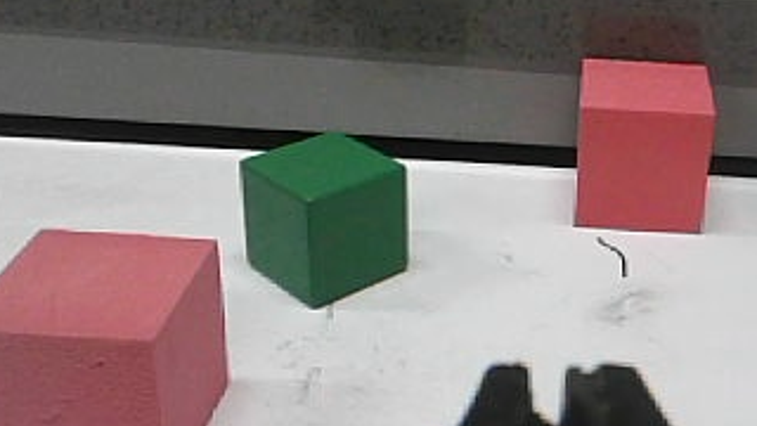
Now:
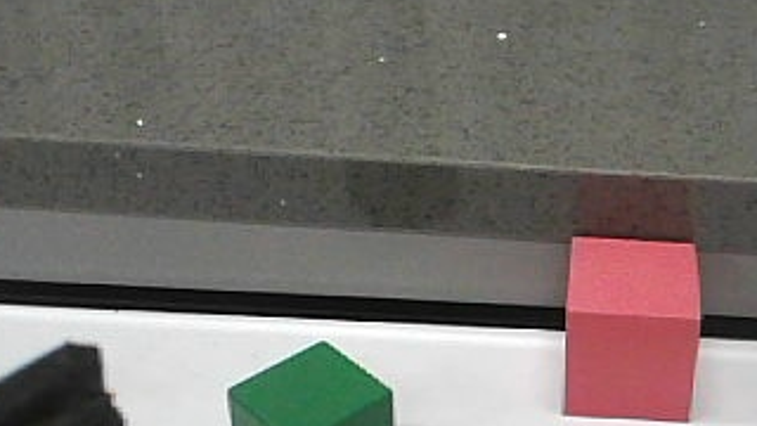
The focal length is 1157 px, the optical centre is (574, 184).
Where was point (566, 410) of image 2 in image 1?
[577, 222]
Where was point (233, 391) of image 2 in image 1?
[246, 163]
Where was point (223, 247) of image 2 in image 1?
[233, 76]
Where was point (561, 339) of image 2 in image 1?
[572, 162]
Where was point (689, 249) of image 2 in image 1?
[701, 69]
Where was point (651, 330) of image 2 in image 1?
[666, 129]
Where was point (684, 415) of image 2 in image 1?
[696, 227]
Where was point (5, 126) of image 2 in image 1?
out of view
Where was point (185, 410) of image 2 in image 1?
[193, 215]
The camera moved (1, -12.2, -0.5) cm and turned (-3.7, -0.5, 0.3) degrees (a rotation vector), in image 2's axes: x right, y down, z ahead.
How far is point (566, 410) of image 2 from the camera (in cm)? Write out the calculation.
Match in image 1: (577, 222)
Lens distortion: small
With the camera's turn undone = (577, 222) rotated by (3.7, 0.5, -0.3) degrees = (587, 147)
Parallax in y = 147 − 410 = -263 px
Pixels from centre = 147 − 184 = -37 px
Depth = (focal length × move down − pixels from centre × move ahead) ÷ parallax = (1157 × (-12.2) − (-37) × (-0.5)) ÷ (-263) = (-14115.4 − 18.5) ÷ (-263) = -14133.9 ÷ (-263) = 53.7 cm
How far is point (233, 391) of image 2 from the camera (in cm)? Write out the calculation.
Match in image 1: (246, 163)
Lens distortion: small
With the camera's turn undone = (246, 163) rotated by (3.7, 0.5, -0.3) degrees = (256, 90)
Parallax in y = 90 − 391 = -301 px
Pixels from centre = 90 − 184 = -94 px
Depth = (focal length × move down − pixels from centre × move ahead) ÷ parallax = (1157 × (-12.2) − (-94) × (-0.5)) ÷ (-301) = (-14115.4 − 47) ÷ (-301) = -14162.4 ÷ (-301) = 47.1 cm
